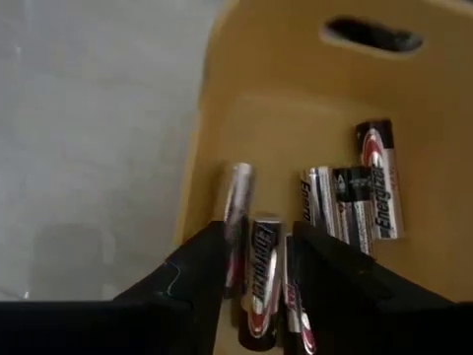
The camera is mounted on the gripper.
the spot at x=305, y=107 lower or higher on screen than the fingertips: Higher
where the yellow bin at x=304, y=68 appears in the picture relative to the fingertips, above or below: Above
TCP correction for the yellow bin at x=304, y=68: Right: 1 inch / up: 2 inches
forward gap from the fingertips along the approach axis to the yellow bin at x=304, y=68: 1 inch
